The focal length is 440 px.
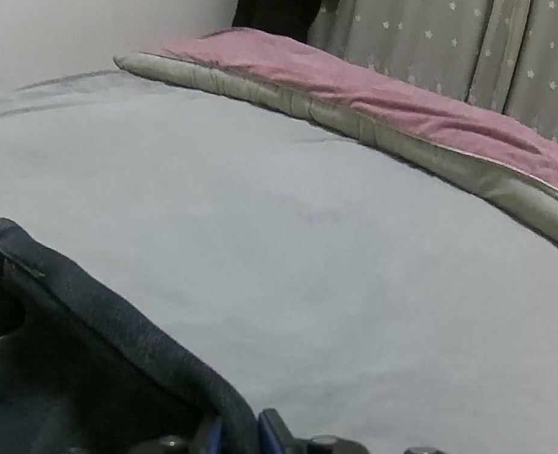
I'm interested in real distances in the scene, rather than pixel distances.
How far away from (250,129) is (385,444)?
2.094ft

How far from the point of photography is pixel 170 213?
1.610 feet

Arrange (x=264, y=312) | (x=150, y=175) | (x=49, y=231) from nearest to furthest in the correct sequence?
(x=264, y=312) < (x=49, y=231) < (x=150, y=175)

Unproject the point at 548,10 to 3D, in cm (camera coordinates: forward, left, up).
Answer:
(159.7, -121.3, 104.4)

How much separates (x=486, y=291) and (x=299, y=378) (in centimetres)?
27.9

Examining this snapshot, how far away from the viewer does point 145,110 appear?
0.826 m

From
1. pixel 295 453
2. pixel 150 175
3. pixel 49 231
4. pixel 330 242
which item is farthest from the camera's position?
pixel 150 175

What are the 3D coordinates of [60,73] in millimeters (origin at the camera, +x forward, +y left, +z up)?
(1526, 820, 633)

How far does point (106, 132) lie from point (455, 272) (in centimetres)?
56.8

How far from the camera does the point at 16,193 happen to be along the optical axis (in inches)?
18.94

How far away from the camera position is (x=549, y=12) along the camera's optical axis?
5.240 ft

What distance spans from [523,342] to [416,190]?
1.133 ft

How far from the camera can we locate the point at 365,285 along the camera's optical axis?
43.4cm

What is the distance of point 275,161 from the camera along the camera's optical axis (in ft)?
2.243

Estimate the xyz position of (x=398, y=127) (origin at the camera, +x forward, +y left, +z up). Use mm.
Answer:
(810, -223, 192)

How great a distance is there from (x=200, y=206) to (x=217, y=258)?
107 millimetres

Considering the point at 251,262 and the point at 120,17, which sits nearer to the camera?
the point at 251,262

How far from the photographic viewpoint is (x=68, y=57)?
153.0 centimetres

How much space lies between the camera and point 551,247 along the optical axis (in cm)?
64.4

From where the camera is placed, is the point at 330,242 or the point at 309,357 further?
the point at 330,242

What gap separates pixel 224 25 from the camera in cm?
216.0

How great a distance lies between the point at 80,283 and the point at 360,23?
2253mm

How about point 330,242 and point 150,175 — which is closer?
point 330,242
